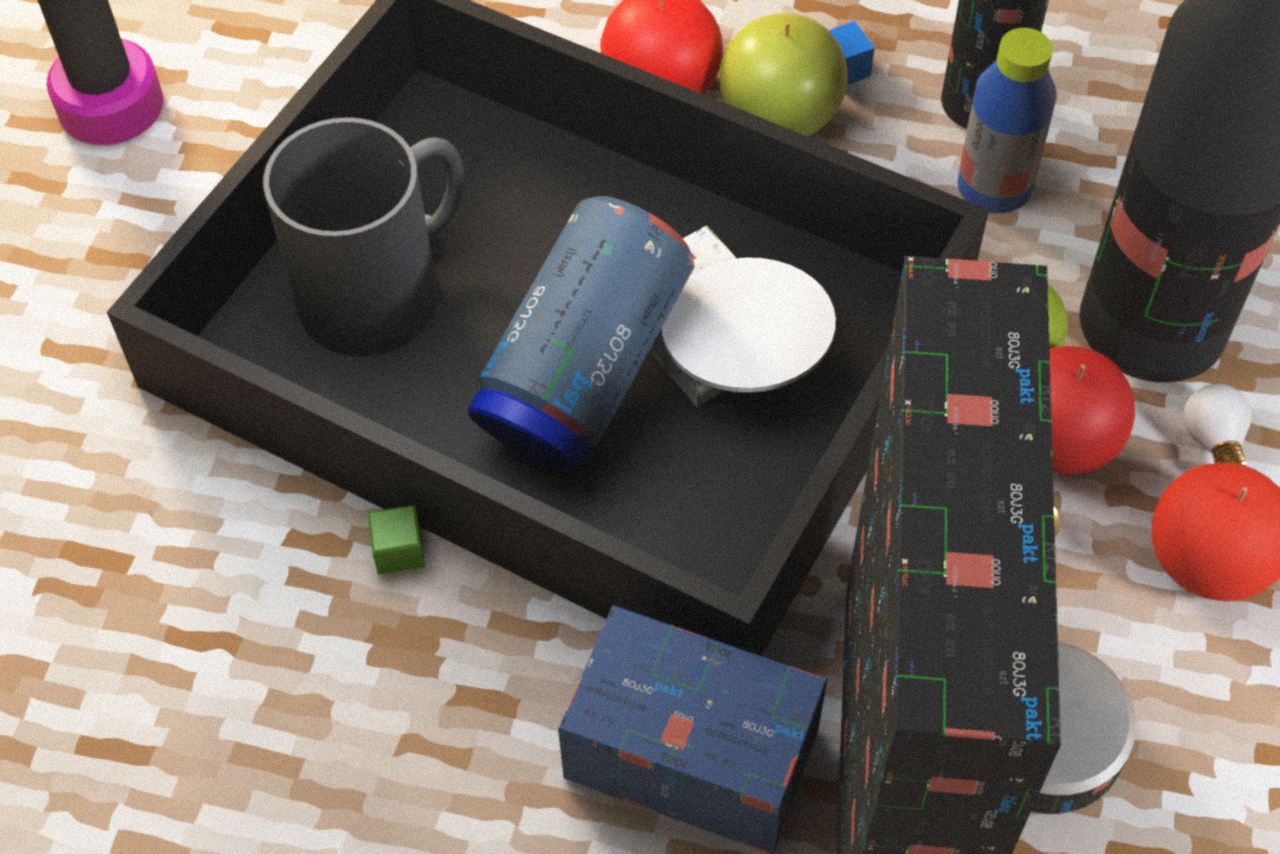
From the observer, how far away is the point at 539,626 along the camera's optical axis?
40.47 inches

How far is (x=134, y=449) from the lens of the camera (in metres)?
1.091

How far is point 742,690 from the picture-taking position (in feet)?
3.072

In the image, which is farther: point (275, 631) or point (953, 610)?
point (275, 631)

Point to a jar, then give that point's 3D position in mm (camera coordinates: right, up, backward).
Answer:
(582, 332), at (-31, 51, -1025)

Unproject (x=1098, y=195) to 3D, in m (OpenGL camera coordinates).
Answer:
(0.286, 0.145, -1.185)

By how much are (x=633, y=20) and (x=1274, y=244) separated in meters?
0.417

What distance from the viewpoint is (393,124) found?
121.8cm

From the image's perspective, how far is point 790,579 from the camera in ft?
3.278

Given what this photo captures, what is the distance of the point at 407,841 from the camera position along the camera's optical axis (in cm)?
96.3

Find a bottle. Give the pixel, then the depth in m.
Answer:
(1009, 124), 1.110 m

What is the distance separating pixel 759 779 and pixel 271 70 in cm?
60.6

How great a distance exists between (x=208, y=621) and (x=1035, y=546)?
0.503 metres

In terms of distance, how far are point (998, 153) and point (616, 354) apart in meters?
0.277

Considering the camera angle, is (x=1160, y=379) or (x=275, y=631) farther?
(x=1160, y=379)

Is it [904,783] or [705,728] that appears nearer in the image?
[904,783]

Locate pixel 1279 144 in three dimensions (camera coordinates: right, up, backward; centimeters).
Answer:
(31.5, 13.9, -93.4)

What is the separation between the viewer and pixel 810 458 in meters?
1.080

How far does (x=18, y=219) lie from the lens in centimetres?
118.3
